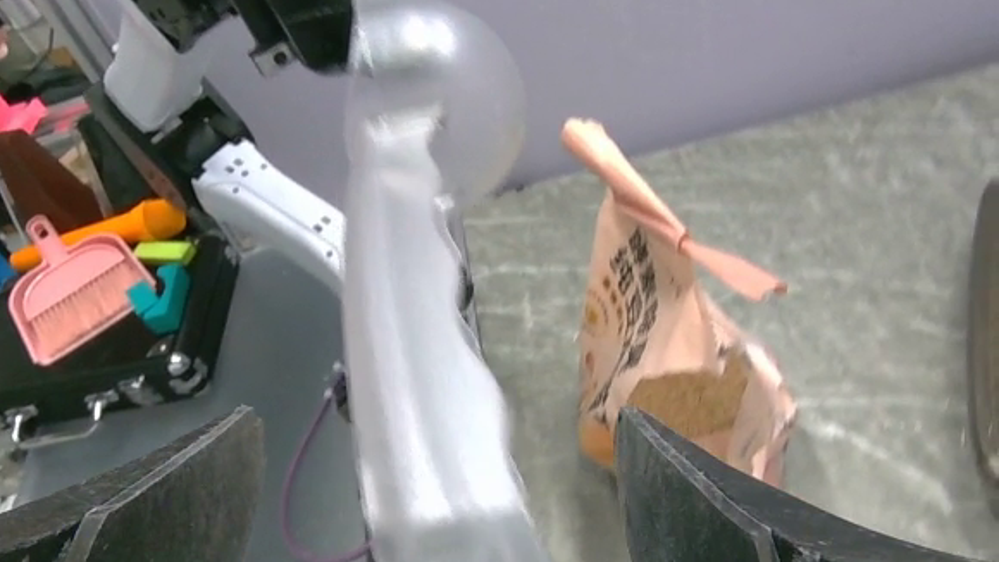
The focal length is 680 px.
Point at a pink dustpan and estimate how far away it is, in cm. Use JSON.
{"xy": [62, 302], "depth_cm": 74.7}
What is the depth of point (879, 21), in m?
0.739
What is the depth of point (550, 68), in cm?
73.9
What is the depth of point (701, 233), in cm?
69.2
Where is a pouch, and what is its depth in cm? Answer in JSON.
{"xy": [660, 352], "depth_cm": 36.4}
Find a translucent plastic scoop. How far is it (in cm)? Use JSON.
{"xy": [438, 99], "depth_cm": 16.0}
